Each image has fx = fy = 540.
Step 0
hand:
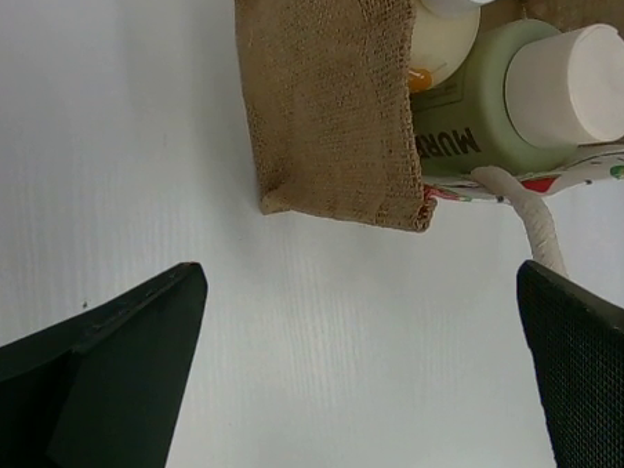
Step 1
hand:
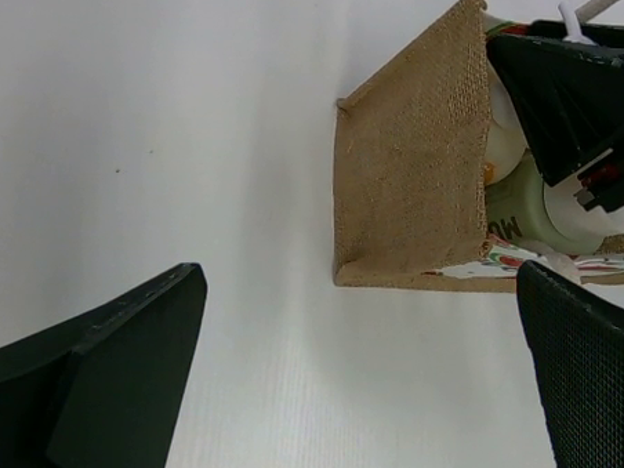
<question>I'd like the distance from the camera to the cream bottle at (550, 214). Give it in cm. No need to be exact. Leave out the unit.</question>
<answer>29</answer>
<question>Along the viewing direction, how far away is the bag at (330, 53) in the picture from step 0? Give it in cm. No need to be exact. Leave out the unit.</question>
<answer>21</answer>
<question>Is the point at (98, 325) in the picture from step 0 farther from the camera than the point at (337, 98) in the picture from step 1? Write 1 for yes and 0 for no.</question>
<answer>0</answer>
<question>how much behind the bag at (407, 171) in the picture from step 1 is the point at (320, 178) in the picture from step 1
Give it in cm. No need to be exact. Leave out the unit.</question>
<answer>9</answer>
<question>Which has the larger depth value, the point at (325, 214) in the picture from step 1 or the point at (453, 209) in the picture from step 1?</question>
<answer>point at (325, 214) in the picture from step 1</answer>
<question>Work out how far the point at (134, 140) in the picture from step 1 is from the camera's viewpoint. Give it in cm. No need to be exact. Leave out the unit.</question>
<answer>35</answer>
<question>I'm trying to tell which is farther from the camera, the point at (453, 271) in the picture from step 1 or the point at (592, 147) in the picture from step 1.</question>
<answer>point at (453, 271) in the picture from step 1</answer>
